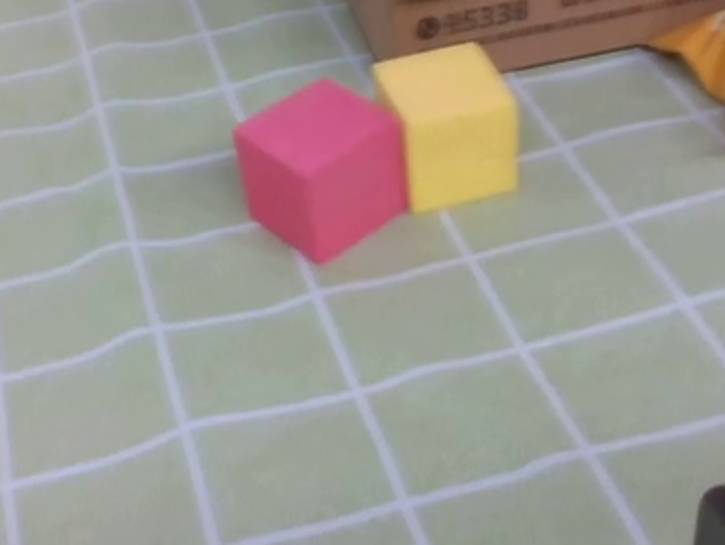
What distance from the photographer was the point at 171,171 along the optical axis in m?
0.427

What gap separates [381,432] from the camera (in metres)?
0.332

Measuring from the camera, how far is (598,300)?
0.365 meters

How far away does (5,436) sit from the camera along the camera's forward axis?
338 mm

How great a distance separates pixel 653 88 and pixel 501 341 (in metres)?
0.139

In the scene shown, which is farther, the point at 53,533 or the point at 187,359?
the point at 187,359

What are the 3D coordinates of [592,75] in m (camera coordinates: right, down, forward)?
(0.084, -0.072, 0.453)

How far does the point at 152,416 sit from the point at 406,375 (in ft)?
0.237

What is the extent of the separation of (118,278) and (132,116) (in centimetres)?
9.2

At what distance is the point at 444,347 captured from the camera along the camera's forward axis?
0.355 metres

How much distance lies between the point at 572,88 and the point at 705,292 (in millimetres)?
114

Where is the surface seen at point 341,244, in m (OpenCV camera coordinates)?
(-0.007, -0.009, 0.386)

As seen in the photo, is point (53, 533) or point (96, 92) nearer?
point (53, 533)

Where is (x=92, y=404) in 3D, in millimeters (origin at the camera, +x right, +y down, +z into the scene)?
(-77, 38, 345)

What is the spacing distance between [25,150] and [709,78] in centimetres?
24.5

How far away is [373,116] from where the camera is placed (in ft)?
1.238

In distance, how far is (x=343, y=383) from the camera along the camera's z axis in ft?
1.135

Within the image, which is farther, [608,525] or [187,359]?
[187,359]

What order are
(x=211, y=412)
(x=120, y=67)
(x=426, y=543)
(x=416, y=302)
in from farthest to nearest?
(x=120, y=67)
(x=416, y=302)
(x=211, y=412)
(x=426, y=543)

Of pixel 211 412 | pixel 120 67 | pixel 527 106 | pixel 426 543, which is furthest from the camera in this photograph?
pixel 120 67

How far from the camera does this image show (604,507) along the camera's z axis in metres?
0.310

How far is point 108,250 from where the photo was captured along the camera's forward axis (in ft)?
1.301

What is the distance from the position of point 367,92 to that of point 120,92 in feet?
0.313
